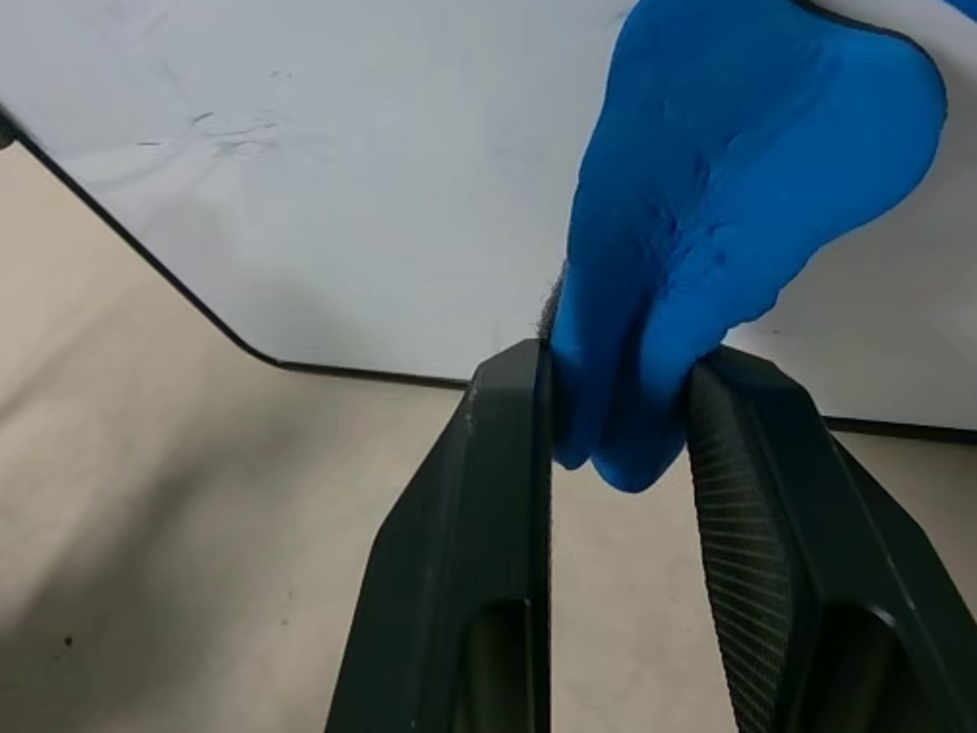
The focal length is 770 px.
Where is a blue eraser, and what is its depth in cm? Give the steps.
Pixel: (765, 124)
Edges: (551, 350), (844, 18)
Size in the image = sqrt((844 - 551)^2 + (350 - 18)^2) = 443 px
True size ≈ 4.8 cm
Distance = focal length * true size / size in the image = 770 * 4.8 / 443 = 8.3 cm
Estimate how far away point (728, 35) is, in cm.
7.7
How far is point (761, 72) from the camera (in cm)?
7.8
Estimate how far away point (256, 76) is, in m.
0.12
